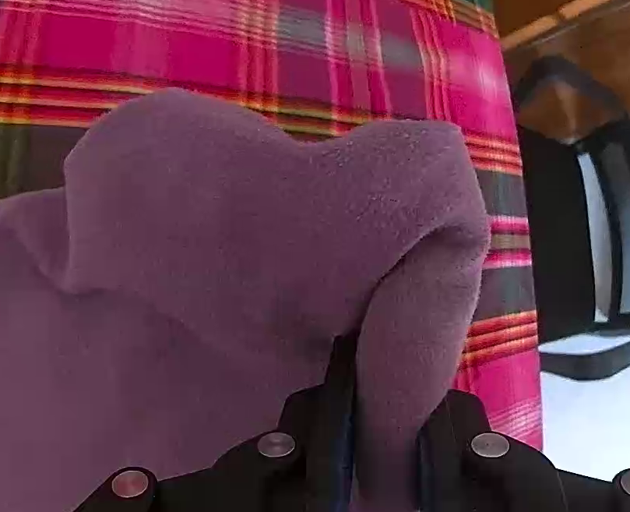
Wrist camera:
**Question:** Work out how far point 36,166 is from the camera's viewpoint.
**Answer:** 20.5 centimetres.

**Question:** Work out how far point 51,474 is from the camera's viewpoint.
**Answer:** 15.6 centimetres.

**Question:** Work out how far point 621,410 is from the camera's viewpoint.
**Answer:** 89.4 centimetres.

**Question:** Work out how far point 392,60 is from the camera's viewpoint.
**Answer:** 33.0 centimetres.

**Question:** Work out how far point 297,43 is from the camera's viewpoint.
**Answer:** 29.0 centimetres.

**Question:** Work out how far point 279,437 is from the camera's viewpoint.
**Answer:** 8.6 centimetres.

